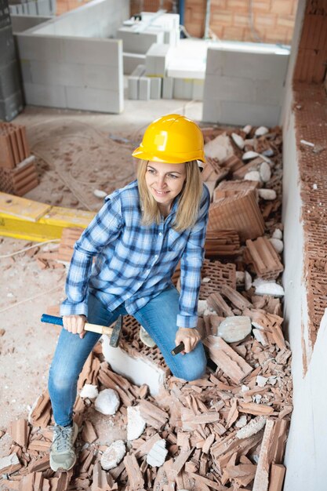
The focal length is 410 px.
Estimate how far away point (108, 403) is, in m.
2.76
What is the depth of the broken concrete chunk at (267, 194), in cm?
432.0
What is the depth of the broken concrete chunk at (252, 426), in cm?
221.9
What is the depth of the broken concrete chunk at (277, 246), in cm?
363.5
